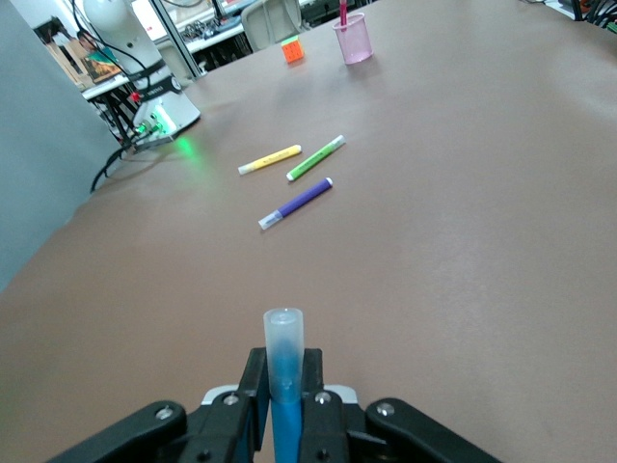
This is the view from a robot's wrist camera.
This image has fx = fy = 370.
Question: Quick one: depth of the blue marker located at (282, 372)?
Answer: 14.1 centimetres.

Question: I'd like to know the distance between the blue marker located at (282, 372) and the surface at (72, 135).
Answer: 118.3 centimetres.

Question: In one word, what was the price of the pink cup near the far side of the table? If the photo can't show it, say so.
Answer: Unknown

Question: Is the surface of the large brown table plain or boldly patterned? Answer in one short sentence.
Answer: The brown table's surface is plain.

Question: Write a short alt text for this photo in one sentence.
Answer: A robot gripper holds a marker above a brown table where other markers lie.

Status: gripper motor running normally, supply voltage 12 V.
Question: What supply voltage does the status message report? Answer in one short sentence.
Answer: The reported supply voltage is 12 V.

